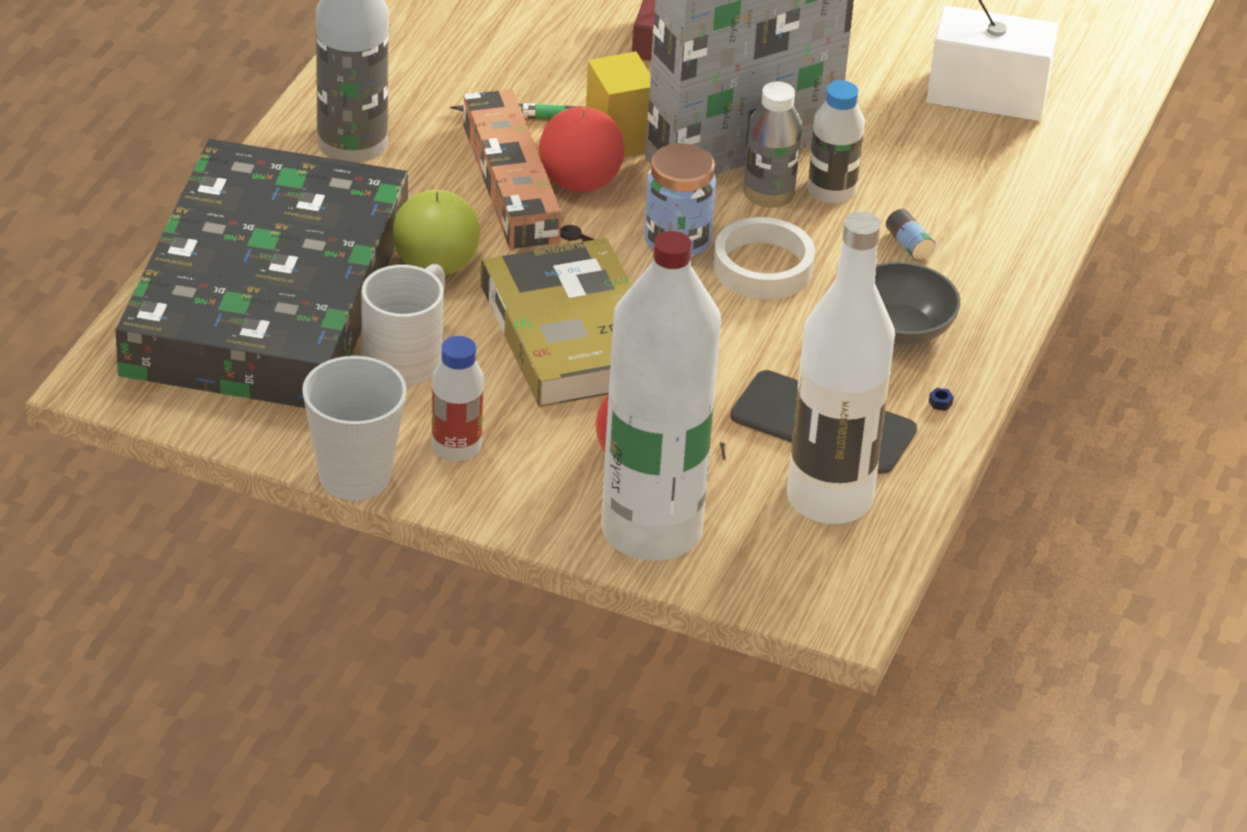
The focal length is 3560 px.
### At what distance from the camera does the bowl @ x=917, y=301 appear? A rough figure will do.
3.3m

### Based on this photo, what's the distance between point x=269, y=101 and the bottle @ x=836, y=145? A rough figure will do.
1.5m

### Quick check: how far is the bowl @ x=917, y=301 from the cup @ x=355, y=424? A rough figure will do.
0.6m

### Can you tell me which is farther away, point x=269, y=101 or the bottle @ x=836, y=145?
point x=269, y=101

